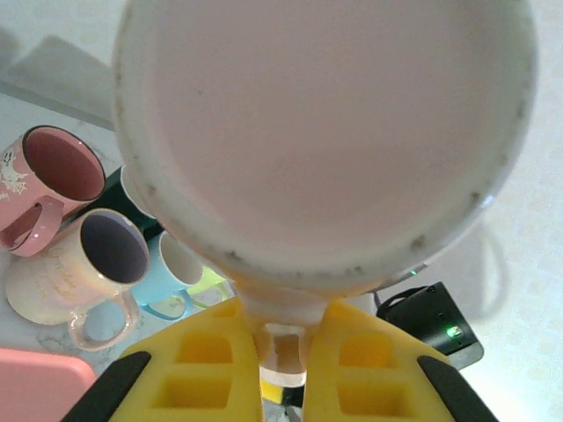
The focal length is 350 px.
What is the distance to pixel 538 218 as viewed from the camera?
23.83 inches

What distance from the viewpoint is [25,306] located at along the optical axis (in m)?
0.336

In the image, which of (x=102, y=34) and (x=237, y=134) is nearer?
(x=237, y=134)

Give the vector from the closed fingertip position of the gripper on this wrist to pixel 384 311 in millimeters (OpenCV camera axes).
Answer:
(95, 64, 219)

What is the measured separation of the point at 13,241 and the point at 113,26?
12.96 inches

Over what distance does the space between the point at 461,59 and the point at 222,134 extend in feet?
0.144

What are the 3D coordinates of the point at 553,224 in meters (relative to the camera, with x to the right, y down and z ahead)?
(0.480, 0.027, 0.599)

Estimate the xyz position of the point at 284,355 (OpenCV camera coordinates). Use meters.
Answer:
(0.001, 0.030, 0.070)

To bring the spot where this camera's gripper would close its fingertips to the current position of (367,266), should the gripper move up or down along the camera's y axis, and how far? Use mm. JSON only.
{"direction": "up", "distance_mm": 21}

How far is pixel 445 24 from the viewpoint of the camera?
0.197 ft

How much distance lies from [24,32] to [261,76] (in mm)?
538

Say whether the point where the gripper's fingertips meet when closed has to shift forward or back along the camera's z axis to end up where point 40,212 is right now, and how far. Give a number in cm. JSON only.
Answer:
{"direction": "forward", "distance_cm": 21.2}

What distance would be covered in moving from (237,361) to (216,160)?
0.119 feet

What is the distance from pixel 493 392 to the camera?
2.067 ft

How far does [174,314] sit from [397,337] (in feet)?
1.734

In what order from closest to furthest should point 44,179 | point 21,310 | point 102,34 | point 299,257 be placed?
point 299,257 → point 21,310 → point 44,179 → point 102,34

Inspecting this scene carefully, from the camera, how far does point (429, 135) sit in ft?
0.192

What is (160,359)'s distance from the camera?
6.2 centimetres

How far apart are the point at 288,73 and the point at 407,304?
0.287 m

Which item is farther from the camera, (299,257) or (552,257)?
(552,257)

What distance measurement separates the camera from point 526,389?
0.615 meters

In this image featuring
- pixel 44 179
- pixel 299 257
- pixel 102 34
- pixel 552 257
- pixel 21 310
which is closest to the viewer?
pixel 299 257

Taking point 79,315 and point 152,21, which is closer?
point 152,21

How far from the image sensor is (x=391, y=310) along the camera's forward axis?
0.310 meters

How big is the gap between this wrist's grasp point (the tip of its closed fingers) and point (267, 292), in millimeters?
36

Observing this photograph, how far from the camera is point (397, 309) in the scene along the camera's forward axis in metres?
0.305

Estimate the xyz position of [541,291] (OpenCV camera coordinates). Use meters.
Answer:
(0.465, 0.146, 0.606)
